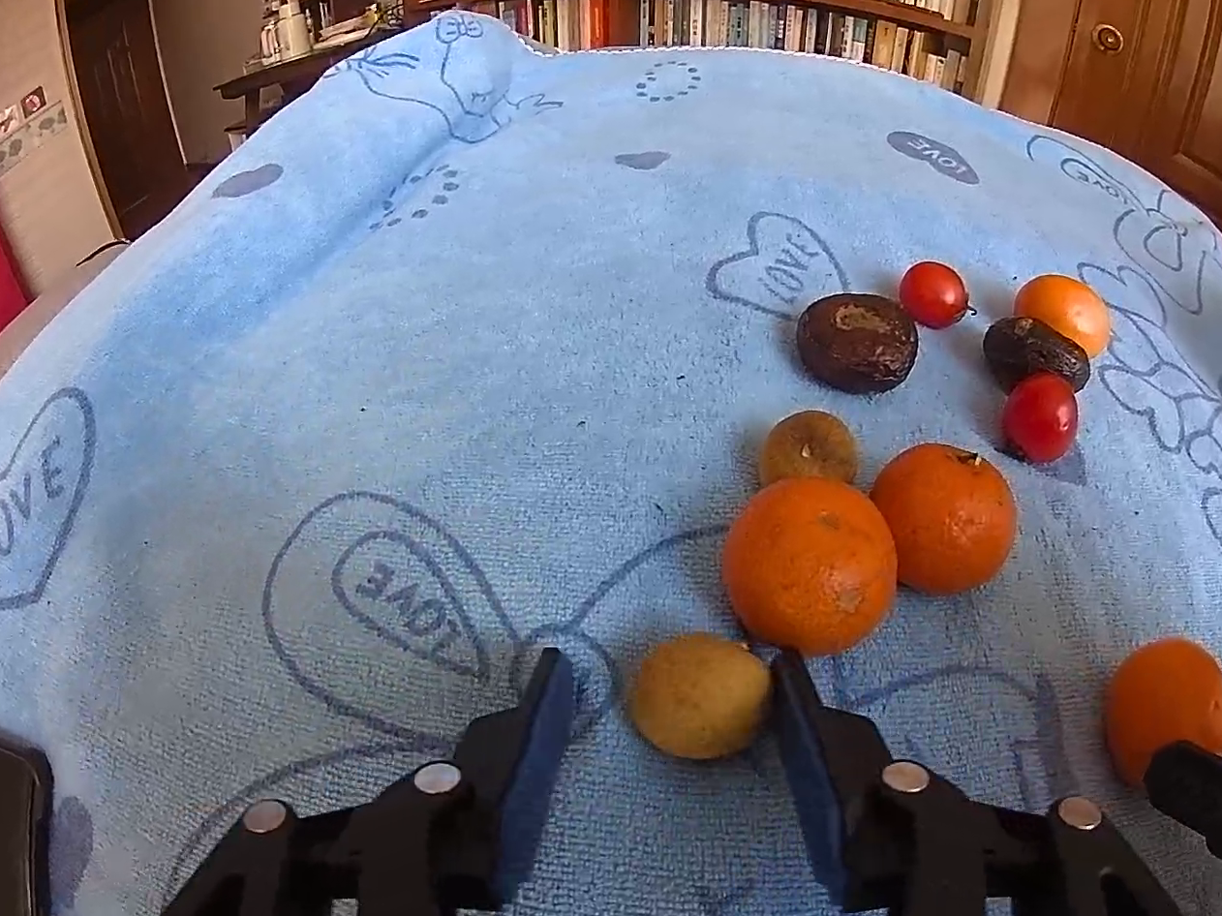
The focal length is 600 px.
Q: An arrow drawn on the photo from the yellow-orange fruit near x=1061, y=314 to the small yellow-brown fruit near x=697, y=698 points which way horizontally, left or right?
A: Left
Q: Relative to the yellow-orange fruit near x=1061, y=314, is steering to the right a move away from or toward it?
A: Toward
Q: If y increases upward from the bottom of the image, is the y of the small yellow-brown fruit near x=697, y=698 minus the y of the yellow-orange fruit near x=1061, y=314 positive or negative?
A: Negative
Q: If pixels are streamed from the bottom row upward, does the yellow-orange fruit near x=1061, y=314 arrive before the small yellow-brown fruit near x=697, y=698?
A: No
